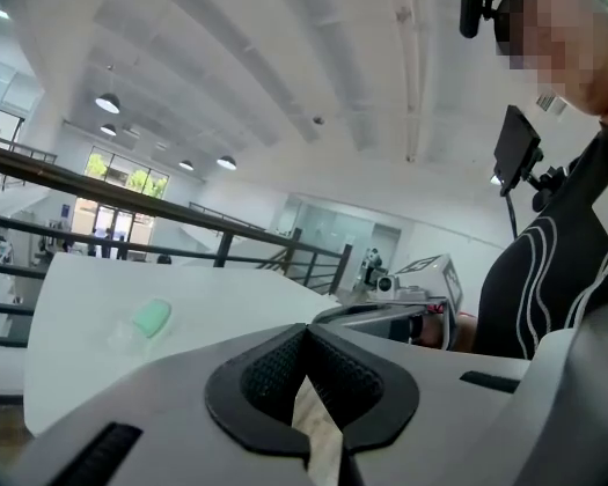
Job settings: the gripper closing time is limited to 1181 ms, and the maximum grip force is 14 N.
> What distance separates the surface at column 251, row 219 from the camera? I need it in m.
5.15 m
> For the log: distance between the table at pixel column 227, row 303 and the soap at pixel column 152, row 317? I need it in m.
0.30 m
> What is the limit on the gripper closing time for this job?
The gripper closing time is limited to 1181 ms.
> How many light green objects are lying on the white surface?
One.
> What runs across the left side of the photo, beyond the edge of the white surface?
It is a dark railing with horizontal bars.
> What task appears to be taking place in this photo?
A person appears to be operating a gripper device to handle a small item on a white surface.
